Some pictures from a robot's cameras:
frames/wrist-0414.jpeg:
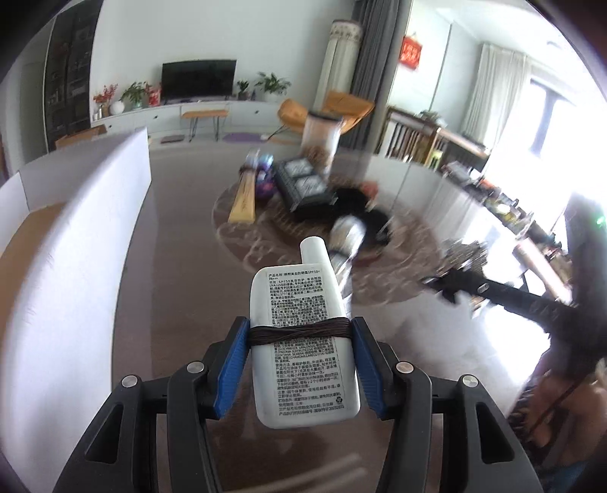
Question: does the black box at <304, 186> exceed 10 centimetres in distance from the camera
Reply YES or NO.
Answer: YES.

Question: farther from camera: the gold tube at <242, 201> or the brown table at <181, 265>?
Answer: The gold tube sits farther back.

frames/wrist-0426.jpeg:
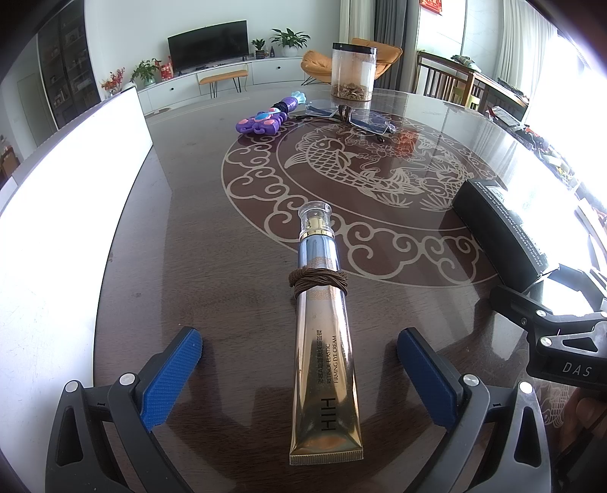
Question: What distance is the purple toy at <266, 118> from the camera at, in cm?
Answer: It's 23.7 centimetres away.

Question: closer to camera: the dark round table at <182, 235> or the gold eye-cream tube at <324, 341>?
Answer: The closer one is the gold eye-cream tube.

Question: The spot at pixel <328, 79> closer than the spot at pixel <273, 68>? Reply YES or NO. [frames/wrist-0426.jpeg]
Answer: YES.

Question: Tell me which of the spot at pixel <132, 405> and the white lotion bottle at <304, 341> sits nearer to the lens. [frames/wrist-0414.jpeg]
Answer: The spot at pixel <132, 405> is nearer the lens.

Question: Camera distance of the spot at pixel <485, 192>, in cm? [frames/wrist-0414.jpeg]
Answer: Estimated at 80.5 centimetres.

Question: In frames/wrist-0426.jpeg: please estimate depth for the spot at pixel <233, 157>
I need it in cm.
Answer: The camera is 21.9 centimetres from the spot at pixel <233, 157>.

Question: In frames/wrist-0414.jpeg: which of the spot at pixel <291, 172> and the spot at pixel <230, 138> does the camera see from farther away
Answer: I think the spot at pixel <230, 138>.

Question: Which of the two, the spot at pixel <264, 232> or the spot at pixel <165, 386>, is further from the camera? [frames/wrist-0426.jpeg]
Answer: The spot at pixel <264, 232> is farther.

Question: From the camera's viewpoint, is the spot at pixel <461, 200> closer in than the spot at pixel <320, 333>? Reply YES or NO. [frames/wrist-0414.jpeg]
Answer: NO.

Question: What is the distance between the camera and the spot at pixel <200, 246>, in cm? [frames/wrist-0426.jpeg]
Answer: Roughly 15.1 centimetres.

